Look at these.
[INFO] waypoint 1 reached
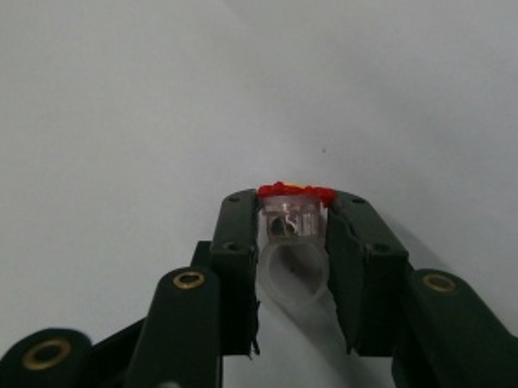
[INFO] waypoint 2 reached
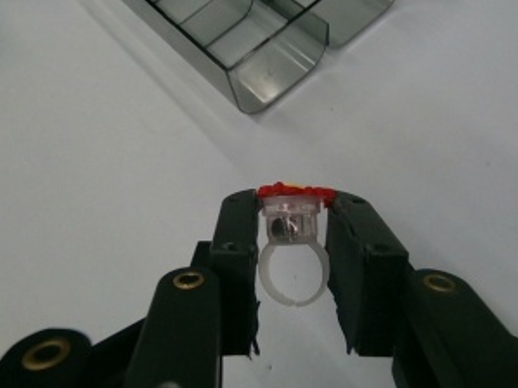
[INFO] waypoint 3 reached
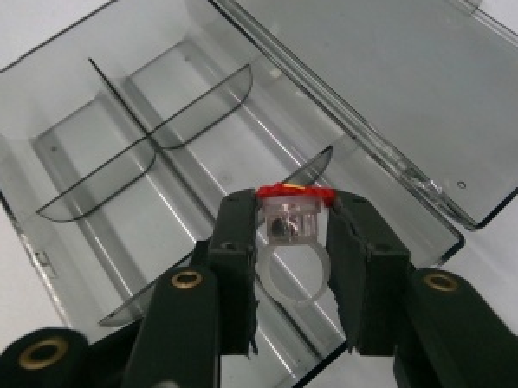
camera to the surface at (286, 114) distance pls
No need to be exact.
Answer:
196 mm.
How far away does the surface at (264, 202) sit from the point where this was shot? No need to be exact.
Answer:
99 mm.
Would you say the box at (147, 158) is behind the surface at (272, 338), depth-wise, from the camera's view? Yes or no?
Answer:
Yes.
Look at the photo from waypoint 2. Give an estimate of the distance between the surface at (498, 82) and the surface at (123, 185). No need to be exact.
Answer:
201 mm.
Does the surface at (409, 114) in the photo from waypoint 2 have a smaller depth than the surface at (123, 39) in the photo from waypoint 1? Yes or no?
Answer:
No.
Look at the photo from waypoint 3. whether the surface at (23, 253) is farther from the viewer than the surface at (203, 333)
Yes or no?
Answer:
Yes.
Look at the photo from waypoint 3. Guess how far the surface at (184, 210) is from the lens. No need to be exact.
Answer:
183 mm.
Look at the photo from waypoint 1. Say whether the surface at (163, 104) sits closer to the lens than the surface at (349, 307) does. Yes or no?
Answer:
No.
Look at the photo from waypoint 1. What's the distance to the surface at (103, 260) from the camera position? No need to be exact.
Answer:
124 mm.
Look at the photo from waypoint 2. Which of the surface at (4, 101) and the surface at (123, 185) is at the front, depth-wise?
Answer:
The surface at (123, 185).
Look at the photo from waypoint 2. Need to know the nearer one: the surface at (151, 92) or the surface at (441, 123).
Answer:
The surface at (441, 123).
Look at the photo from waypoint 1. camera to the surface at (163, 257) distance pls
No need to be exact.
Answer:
121 mm.
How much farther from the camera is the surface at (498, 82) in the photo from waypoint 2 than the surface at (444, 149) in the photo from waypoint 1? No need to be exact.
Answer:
74 mm.
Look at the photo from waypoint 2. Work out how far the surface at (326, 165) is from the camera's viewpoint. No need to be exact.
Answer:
187 mm.
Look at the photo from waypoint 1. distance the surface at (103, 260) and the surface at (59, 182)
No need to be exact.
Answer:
35 mm.
